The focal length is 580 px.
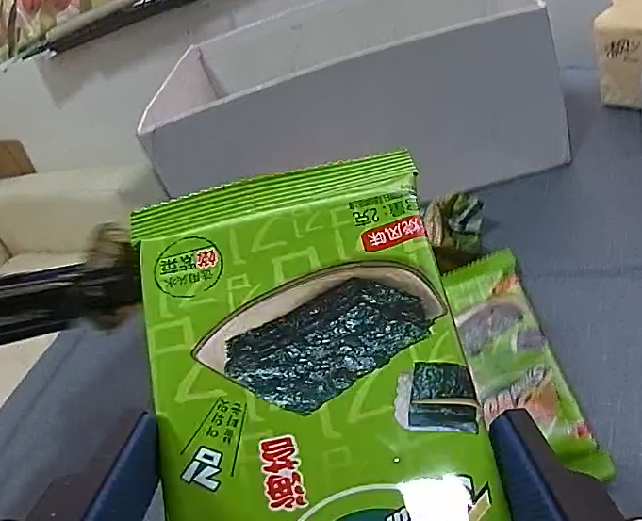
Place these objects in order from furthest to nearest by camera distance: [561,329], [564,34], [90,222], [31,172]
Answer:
[31,172], [90,222], [564,34], [561,329]

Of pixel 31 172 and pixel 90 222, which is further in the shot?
pixel 31 172

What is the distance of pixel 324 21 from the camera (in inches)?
20.48

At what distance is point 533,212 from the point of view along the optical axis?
1.187 ft

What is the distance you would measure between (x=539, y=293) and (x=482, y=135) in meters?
0.125

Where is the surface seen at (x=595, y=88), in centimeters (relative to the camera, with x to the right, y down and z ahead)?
(24.3, -15.3, 45.8)

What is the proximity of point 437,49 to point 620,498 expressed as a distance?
0.896ft

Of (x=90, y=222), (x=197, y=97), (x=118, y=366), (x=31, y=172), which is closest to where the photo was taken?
(x=118, y=366)

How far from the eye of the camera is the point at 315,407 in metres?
0.114

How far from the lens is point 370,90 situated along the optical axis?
35.8 cm

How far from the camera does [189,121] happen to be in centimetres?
37.2

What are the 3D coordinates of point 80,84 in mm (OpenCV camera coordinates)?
(-440, -324, 967)

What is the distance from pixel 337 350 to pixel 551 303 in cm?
21.4

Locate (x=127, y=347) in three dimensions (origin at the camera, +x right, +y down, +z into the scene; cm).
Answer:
(-13.9, 6.2, 39.8)

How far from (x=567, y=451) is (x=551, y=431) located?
12 millimetres

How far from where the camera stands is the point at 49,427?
36.0 cm

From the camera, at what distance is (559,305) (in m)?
0.295

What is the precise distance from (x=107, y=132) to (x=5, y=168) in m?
0.465

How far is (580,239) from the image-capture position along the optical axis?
326 millimetres

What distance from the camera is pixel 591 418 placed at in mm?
236

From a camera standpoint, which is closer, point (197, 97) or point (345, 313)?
point (345, 313)

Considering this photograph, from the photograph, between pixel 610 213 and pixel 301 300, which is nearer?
pixel 301 300

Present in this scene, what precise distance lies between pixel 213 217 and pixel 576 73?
0.471 metres
